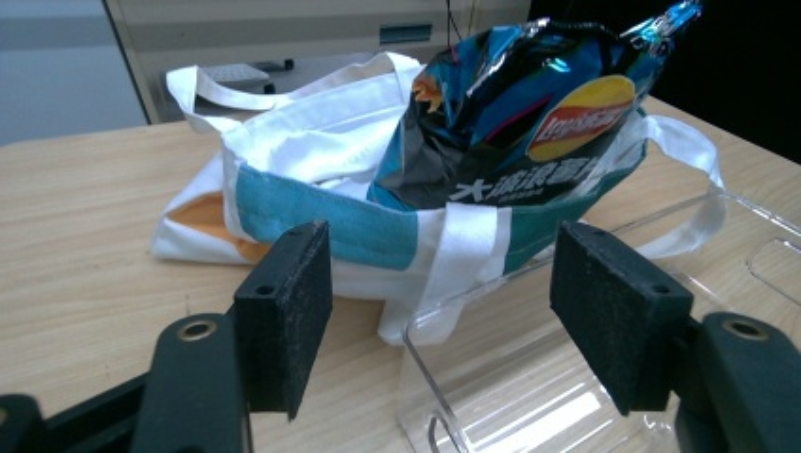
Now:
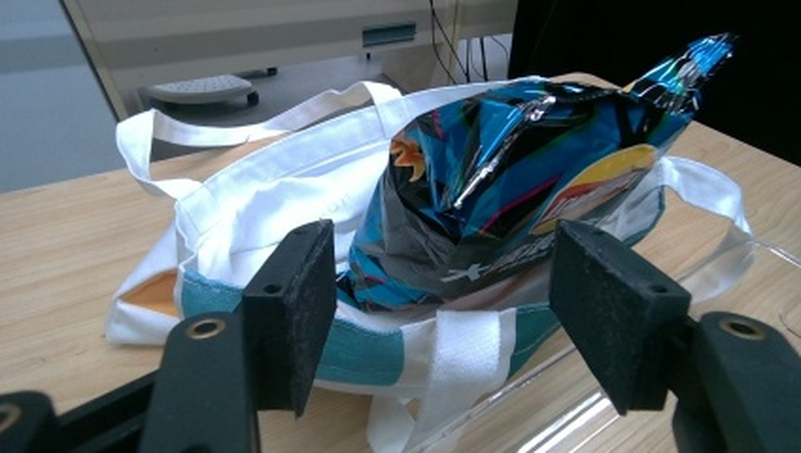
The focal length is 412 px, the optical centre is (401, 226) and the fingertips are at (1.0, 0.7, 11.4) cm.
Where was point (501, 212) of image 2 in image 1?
[501, 126]
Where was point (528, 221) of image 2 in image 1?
[524, 138]
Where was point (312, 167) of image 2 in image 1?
[336, 123]
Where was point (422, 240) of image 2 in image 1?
[436, 157]
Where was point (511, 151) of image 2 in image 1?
[511, 64]
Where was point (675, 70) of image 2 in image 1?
[654, 26]
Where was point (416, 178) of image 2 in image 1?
[433, 109]
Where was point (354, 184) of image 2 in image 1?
[372, 140]
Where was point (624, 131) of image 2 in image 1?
[606, 62]
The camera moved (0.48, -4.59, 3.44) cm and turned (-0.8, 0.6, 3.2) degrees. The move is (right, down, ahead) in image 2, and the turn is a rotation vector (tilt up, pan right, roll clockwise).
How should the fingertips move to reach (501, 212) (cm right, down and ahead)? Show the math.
In image 1: (501, 126)
Lens distortion: small
Without the rotation = (501, 126) rotated by (0.8, -0.6, -3.2) degrees = (491, 115)
Parallax in y = 115 - 212 = -97 px
Pixels from centre = 115 - 226 = -111 px
Depth = (focal length · move down - pixels from centre · move ahead) / parallax = (412 · (-4.59) - (-111) · 3.44) / (-97) = (-1891.08 - (-381.84)) / (-97) = -1509.24 / (-97) = 15.6 cm
Right of the camera = (x - centre x) · depth / focal length = (501 - 401) · 15.6 / 412 = 3.8 cm
Down from the camera = (y - centre y) · depth / focal length = (212 - 226) · 15.6 / 412 = -0.5 cm
Offset = (right, down, depth) - fingertips = (3.8, -0.5, 15.6) - (1.0, 0.7, 11.4) = (2.8, -1.2, 4.2) cm
Is that point where the fingertips would close? no
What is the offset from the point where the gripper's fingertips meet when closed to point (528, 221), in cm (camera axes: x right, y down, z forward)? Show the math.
In image 1: (524, 138)
Lens distortion: small
Without the rotation = (524, 138) rotated by (0.8, -0.6, -3.2) degrees = (514, 126)
Parallax in y = 126 - 221 = -95 px
Pixels from centre = 126 - 226 = -100 px
Depth = (focal length · move down - pixels from centre · move ahead) / parallax = (412 · (-4.59) - (-100) · 3.44) / (-95) = (-1891.08 - (-344)) / (-95) = -1547.08 / (-95) = 16.3 cm
Right of the camera = (x - centre x) · depth / focal length = (528 - 401) · 16.3 / 412 = 5.0 cm
Down from the camera = (y - centre y) · depth / focal length = (221 - 226) · 16.3 / 412 = -0.2 cm
Offset = (right, down, depth) - fingertips = (5.0, -0.2, 16.3) - (1.0, 0.7, 11.4) = (4.0, -0.9, 4.9) cm
Is that point where the fingertips would close? no
